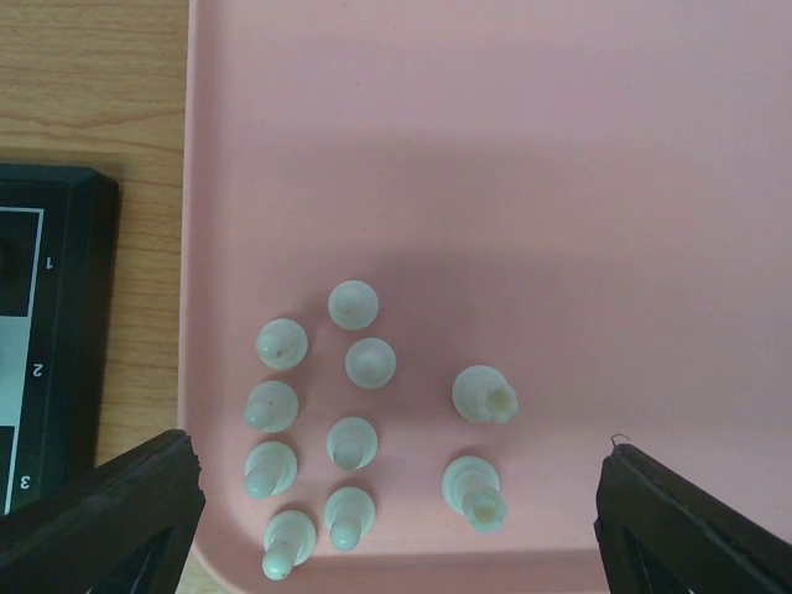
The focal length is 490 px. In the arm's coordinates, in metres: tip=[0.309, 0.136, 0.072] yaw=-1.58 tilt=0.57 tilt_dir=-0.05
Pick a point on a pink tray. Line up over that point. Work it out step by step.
Pink tray: at (553, 178)
Spot straight below the gripper: (398, 425)
Offset right in the picture ≈ 0.052 m
Offset up in the picture ≈ 0.081 m
Picture right, in the arm's axes = (cos(yaw), sin(yaw)) = (cos(-1.58), sin(-1.58)) = (-0.009, -1.000)
Picture up, in the arm's axes = (-sin(yaw), cos(yaw)) = (1.000, -0.009)
Move = offset right · picture right + offset up · picture up = 0.052 · (-0.009, -1.000) + 0.081 · (1.000, -0.009) = (0.081, -0.053) m
New position = tip + move = (0.309, 0.136) + (0.081, -0.053) = (0.390, 0.083) m
Length of the move = √(0.081² + (-0.053)²) = 0.097 m
Already lined up (within 0.02 m)? 0.097 ≥ 0.02, so no
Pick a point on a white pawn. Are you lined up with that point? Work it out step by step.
White pawn: at (350, 512)
Spot straight below the gripper: (398, 425)
Offset right in the picture ≈ -0.014 m
Offset up in the picture ≈ -0.024 m
Picture right, in the arm's axes = (cos(yaw), sin(yaw)) = (cos(-1.58), sin(-1.58)) = (-0.009, -1.000)
Picture up, in the arm's axes = (-sin(yaw), cos(yaw)) = (1.000, -0.009)
Move = offset right · picture right + offset up · picture up = -0.014 · (-0.009, -1.000) + (-0.024) · (1.000, -0.009) = (-0.024, 0.014) m
New position = tip + move = (0.309, 0.136) + (-0.024, 0.014) = (0.285, 0.150) m
Length of the move = √((-0.024)² + 0.014²) = 0.028 m
Lined up (within 0.02 m)? 0.028 ≥ 0.02, so no
